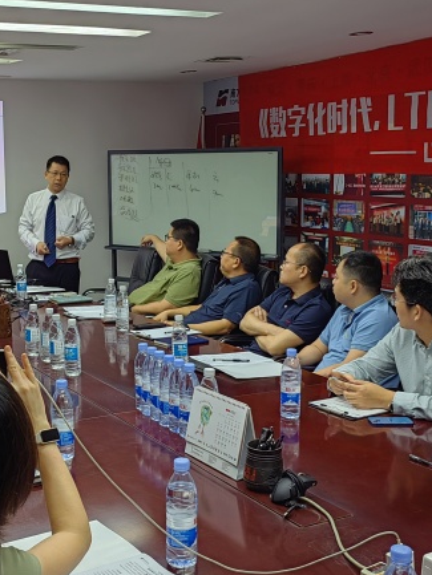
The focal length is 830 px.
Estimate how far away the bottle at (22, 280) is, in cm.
534.2
